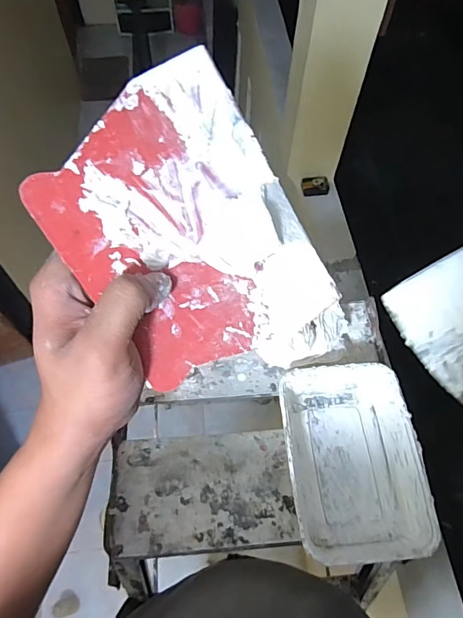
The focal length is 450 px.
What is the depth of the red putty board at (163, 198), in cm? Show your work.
Edge pixels: (130, 80), (287, 368)
True size ~ 19.0 cm
Apparent size = sqrt((287 - 130)**2 + (368 - 80)**2) = 328 px
Depth = focal length * true size / apparent size = 450 * 19.0 / 328 = 26.1 cm
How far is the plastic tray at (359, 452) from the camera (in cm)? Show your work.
Edge pixels: (342, 365), (375, 563)
True size ~ 18.9 cm
Apparent size = sqrt((375 - 342)**2 + (563 - 365)**2) = 201 px
Depth = focal length * true size / apparent size = 450 * 18.9 / 201 = 42.3 cm
